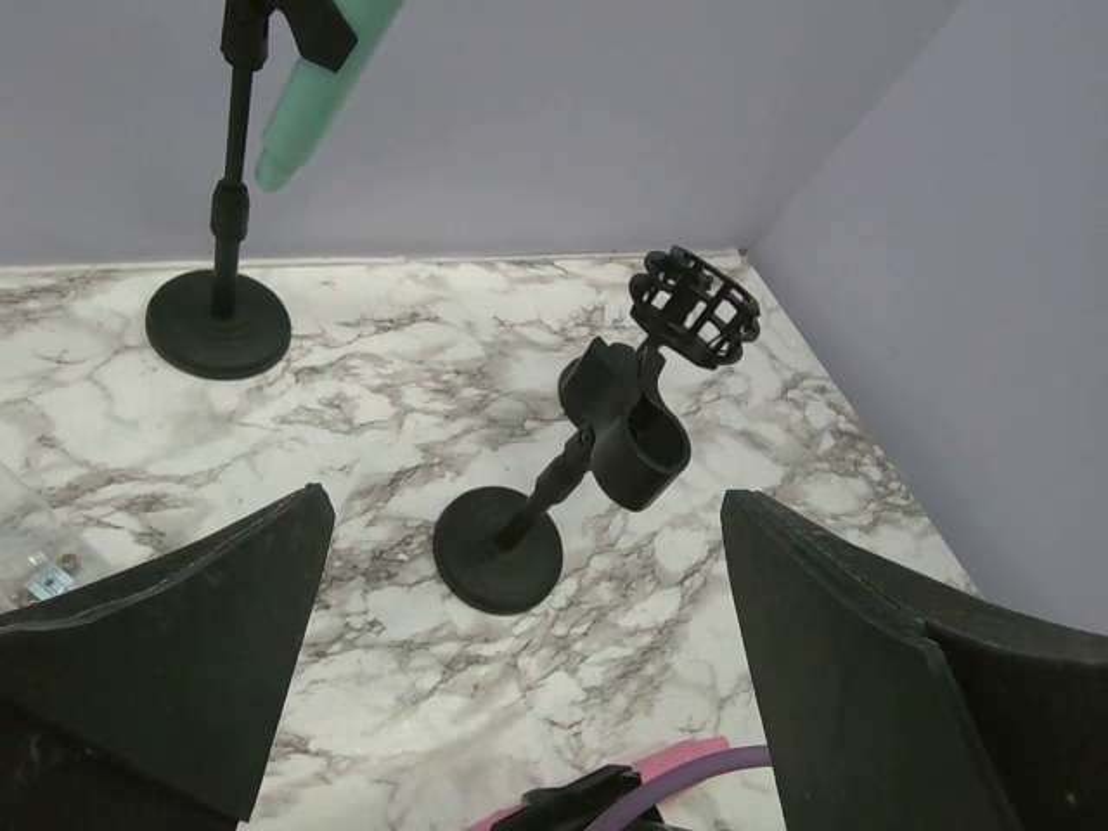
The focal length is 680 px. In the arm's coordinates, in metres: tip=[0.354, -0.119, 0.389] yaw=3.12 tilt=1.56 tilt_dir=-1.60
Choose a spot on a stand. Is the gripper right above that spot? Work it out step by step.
Stand: at (497, 544)
Spot straight below the gripper: (309, 801)
Gap right in the picture ≈ 0.104 m
Gap up in the picture ≈ 0.187 m
Picture right, in the arm's axes = (cos(yaw), sin(yaw)) = (cos(3.12), sin(3.12)) = (-1.000, 0.022)
Picture up, in the arm's axes = (-sin(yaw), cos(yaw)) = (-0.022, -1.000)
Move = gap right × picture right + gap up × picture up = 0.104 × (-1.000, 0.022) + 0.187 × (-0.022, -1.000) = (-0.108, -0.185) m
Goal = tip + move = (0.354, -0.119) + (-0.108, -0.185) = (0.246, -0.304) m
Distance to move = √((-0.108)² + (-0.185)²) = 0.214 m
Lined up (within 0.02 m)? 0.214 ≥ 0.02, so no
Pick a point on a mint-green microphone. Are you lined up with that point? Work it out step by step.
Mint-green microphone: at (314, 96)
Spot straight below the gripper: (309, 801)
Gap right in the picture ≈ -0.100 m
Gap up in the picture ≈ 0.313 m
Picture right, in the arm's axes = (cos(yaw), sin(yaw)) = (cos(3.12), sin(3.12)) = (-1.000, 0.022)
Picture up, in the arm's axes = (-sin(yaw), cos(yaw)) = (-0.022, -1.000)
Move = gap right × picture right + gap up × picture up = -0.100 × (-1.000, 0.022) + 0.313 × (-0.022, -1.000) = (0.093, -0.315) m
Goal = tip + move = (0.354, -0.119) + (0.093, -0.315) = (0.447, -0.434) m
Distance to move = √(0.093² + (-0.315)²) = 0.328 m
Lined up (within 0.02 m)? 0.328 ≥ 0.02, so no
